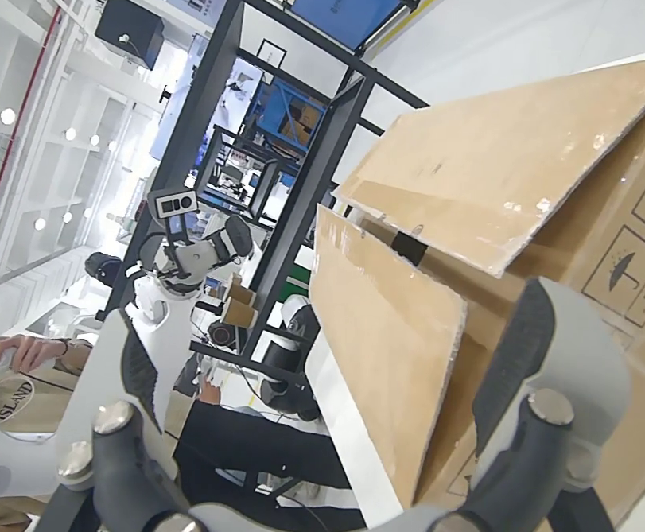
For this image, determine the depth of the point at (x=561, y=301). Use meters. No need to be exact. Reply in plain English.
The camera sees the point at (x=561, y=301) at a depth of 0.08 m.
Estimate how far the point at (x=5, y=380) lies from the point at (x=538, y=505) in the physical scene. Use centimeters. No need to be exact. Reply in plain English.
The segment joining the point at (x=538, y=505) and the point at (x=5, y=380) has a length of 109 cm.
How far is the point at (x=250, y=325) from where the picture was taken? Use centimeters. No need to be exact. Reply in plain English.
The depth of the point at (x=250, y=325) is 96 cm.
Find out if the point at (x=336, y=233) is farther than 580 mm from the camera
No
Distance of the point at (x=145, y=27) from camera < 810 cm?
Yes
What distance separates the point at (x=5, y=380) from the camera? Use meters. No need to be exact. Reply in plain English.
Looking through the camera, the point at (x=5, y=380) is about 0.84 m away.
